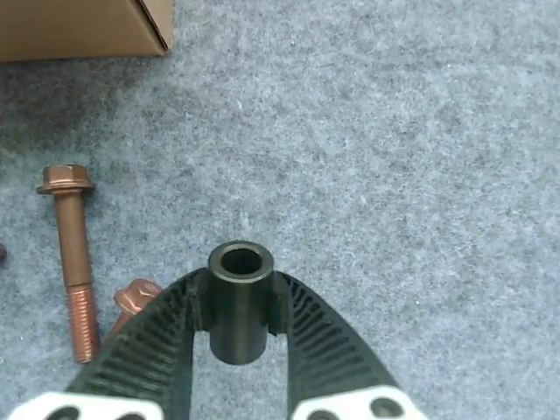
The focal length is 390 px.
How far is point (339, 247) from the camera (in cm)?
15.5
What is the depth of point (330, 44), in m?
0.161
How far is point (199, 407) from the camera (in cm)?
15.0
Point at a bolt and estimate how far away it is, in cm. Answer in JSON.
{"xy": [70, 254], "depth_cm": 14.8}
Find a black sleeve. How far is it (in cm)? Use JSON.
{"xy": [238, 306], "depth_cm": 11.1}
